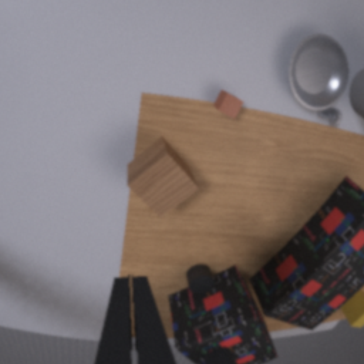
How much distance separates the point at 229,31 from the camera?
0.25 meters

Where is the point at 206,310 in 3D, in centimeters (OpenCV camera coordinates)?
(3.6, 16.3, 34.7)

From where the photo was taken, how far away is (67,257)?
13.29 inches

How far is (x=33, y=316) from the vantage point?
38.7cm

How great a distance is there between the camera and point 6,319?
38.5 cm

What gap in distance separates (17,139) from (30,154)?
2.0 centimetres

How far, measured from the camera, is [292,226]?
0.37 meters

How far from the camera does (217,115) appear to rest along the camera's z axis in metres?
0.28

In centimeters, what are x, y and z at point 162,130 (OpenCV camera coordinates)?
(-1.8, -5.0, 28.0)

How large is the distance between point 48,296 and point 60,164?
217 mm

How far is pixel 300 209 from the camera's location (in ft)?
1.19

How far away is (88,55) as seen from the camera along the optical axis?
0.23 metres
